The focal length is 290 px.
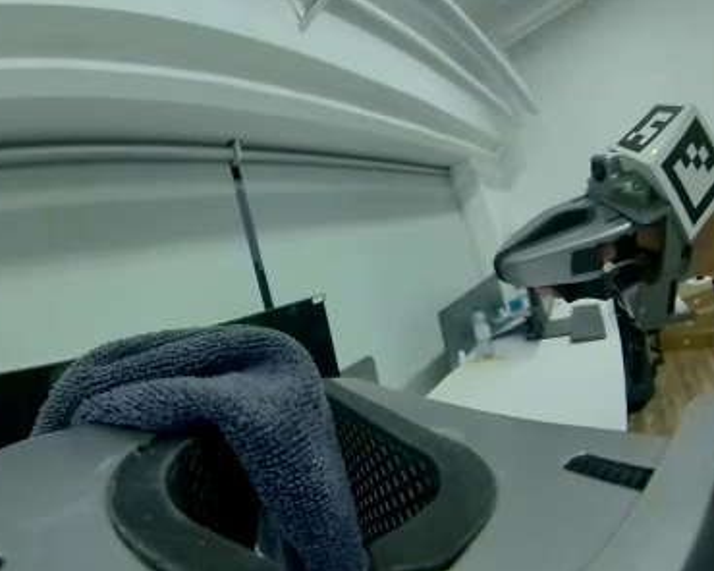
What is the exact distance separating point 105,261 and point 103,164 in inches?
11.65

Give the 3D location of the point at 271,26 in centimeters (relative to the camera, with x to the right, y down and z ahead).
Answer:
(-24.2, -85.6, 70.8)

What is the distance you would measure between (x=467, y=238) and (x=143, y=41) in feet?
7.21

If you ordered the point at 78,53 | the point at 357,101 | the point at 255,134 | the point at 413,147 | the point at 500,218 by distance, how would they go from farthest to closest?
the point at 500,218
the point at 413,147
the point at 357,101
the point at 255,134
the point at 78,53

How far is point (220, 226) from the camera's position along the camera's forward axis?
2.777 feet

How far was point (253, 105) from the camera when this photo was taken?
75.3 centimetres

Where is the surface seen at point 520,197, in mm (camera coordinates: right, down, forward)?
(1550, -763, 2599)

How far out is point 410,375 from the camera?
1.41m

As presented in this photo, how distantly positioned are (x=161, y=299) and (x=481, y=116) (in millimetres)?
2619

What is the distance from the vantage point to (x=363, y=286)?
1.27 m

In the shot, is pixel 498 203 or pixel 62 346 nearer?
pixel 62 346

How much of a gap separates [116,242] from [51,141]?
0.36 meters

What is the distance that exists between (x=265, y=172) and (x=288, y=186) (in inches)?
4.29

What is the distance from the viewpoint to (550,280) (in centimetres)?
21.0

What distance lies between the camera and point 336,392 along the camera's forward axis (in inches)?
4.04

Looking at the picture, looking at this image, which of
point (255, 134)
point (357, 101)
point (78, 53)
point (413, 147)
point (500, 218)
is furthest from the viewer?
point (500, 218)

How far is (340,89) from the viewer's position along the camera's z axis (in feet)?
3.47

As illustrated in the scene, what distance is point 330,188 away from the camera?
1231 millimetres

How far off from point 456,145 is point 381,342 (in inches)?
56.03

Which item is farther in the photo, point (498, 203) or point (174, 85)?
point (498, 203)

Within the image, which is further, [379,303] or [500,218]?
[500,218]

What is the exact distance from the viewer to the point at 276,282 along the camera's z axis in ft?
3.18

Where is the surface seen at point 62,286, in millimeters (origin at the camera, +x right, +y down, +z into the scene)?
(-711, 32, 497)
